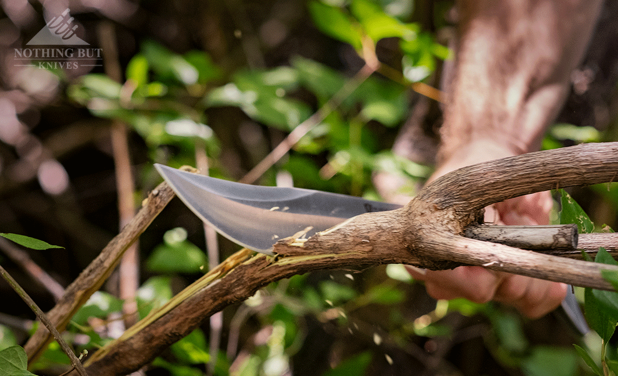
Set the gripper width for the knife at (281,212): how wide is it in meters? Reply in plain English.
My estimate is 0.047 m.
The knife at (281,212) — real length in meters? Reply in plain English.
I make the knife at (281,212) about 0.303 m.
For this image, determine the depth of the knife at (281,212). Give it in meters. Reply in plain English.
It's roughly 0.344 m from the lens.
